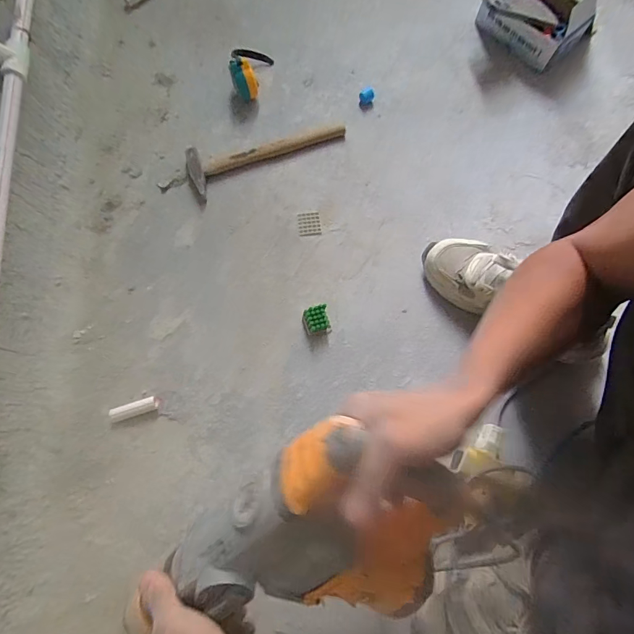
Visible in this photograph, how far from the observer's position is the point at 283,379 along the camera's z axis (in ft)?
2.011

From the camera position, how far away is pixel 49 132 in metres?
0.633

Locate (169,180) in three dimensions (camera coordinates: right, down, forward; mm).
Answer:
(-270, -251, 701)

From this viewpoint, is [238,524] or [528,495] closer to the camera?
[238,524]

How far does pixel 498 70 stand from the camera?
2.497 ft

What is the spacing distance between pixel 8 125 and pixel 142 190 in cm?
19.5

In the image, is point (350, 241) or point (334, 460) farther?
point (350, 241)

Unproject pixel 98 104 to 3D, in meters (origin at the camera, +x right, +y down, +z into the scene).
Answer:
(-0.415, -0.405, 0.728)

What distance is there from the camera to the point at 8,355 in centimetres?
51.8

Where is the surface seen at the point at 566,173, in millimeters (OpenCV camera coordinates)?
(457, -262, 701)

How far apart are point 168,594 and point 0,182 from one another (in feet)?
1.835

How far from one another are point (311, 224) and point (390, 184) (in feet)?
0.554

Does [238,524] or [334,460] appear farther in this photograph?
[238,524]

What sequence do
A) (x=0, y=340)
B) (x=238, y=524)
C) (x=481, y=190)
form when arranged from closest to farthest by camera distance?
(x=238, y=524)
(x=0, y=340)
(x=481, y=190)

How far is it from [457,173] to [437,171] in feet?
0.120

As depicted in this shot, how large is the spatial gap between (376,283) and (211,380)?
0.317 meters

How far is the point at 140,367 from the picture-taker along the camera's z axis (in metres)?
0.610

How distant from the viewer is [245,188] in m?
0.688

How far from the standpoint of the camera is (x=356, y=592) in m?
0.362

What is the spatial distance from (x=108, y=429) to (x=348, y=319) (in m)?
0.408

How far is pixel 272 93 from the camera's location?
746 millimetres

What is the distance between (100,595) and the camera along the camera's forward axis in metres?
0.524

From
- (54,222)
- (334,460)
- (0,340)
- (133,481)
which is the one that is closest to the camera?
(334,460)
